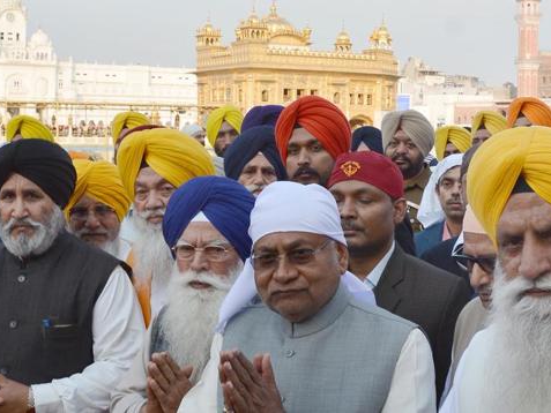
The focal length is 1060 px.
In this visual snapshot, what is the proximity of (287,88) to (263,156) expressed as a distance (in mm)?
40629

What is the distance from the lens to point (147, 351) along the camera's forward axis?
263cm

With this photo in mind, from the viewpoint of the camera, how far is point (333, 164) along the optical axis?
13.8 ft

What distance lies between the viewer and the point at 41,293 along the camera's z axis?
2865 millimetres

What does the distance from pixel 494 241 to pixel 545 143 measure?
0.21 metres

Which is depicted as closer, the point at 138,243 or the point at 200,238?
the point at 200,238

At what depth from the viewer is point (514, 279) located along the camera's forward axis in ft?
6.19

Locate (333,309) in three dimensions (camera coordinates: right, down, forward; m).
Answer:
(0.12, 0.21, 2.18)

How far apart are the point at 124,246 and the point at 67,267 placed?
1.10 meters

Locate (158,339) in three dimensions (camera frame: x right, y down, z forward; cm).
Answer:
(-29, 34, 266)

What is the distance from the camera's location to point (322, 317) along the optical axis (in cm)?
217

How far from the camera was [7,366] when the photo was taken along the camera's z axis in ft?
9.26

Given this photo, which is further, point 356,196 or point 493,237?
point 356,196

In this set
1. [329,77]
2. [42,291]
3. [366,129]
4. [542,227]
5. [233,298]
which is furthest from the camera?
[329,77]

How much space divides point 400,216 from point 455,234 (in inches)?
34.9

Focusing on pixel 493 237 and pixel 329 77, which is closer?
pixel 493 237

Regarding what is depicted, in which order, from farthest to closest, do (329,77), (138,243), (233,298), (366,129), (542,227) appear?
(329,77) → (366,129) → (138,243) → (233,298) → (542,227)

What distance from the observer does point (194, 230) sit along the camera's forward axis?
2.71m

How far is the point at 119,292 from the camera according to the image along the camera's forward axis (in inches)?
113

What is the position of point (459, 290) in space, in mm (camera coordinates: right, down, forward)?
(509, 232, 2940)

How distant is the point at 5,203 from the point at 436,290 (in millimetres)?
1260

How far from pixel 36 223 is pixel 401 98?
41792 millimetres

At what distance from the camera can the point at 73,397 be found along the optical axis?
2.75 metres
